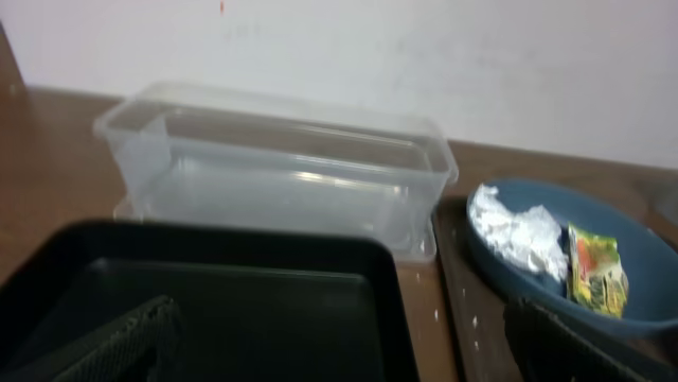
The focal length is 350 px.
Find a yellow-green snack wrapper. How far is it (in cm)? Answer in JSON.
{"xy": [599, 282], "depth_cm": 32.9}
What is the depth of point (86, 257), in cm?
28.7
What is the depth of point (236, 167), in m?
0.301
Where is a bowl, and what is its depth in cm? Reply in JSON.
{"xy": [648, 256], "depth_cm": 34.5}
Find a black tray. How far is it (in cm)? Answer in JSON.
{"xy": [288, 300], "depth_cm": 29.1}
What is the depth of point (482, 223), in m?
0.353
